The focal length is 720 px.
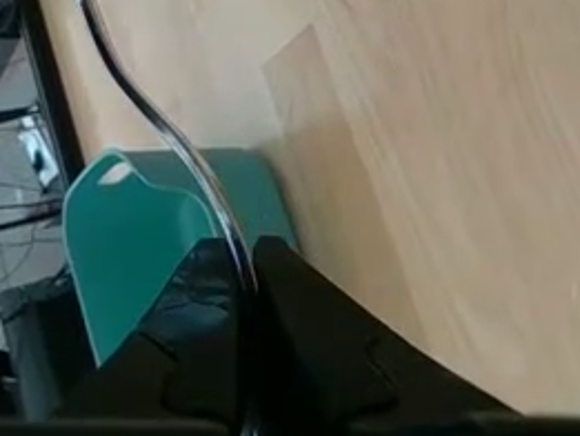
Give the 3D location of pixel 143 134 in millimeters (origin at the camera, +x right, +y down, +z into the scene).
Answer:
(-103, -58, 494)

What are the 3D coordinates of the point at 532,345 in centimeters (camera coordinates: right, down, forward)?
(8.0, 4.2, 26.6)

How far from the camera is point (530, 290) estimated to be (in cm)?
26.1

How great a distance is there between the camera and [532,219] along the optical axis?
0.253 m

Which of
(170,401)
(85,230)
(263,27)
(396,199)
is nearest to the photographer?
(170,401)

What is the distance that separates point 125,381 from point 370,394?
0.021 meters

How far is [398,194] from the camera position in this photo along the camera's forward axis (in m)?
0.302

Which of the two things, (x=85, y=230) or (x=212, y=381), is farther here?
(x=85, y=230)

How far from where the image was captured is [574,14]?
8.81 inches

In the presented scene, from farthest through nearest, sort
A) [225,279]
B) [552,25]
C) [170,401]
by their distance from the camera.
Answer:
[552,25], [225,279], [170,401]

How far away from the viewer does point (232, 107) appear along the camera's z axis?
0.392 meters

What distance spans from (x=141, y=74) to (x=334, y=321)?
16.77 inches

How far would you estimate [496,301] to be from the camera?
10.78 inches

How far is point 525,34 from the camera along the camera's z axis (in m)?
0.239

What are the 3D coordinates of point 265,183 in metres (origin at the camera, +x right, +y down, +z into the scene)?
(-0.013, -0.017, 0.360)

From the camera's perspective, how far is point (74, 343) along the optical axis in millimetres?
2557

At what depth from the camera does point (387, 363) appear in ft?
0.235

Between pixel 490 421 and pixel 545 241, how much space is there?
0.731 feet

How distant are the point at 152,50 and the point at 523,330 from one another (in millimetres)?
294

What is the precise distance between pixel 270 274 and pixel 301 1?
0.831 ft

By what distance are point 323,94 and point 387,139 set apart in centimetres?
4.3

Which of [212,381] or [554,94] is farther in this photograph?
[554,94]

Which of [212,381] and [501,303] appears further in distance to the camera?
[501,303]
